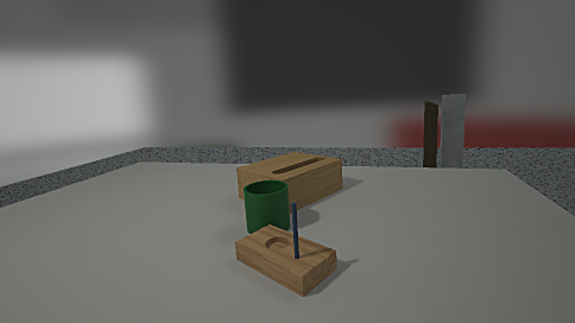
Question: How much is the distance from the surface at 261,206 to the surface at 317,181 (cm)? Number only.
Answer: 13

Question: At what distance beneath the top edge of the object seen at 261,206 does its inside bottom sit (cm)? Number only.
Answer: 4

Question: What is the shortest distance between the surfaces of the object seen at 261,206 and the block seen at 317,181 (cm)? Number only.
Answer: 1

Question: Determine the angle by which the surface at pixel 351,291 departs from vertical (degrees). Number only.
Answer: 90

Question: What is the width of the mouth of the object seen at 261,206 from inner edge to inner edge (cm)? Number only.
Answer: 5

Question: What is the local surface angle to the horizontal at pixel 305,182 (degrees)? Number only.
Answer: 90

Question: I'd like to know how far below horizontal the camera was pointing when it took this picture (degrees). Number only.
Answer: 14

